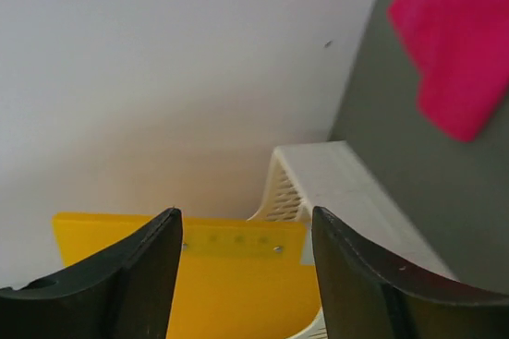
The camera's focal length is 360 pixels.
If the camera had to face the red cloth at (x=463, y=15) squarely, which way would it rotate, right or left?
Right.
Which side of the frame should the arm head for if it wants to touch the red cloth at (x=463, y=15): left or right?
Right.
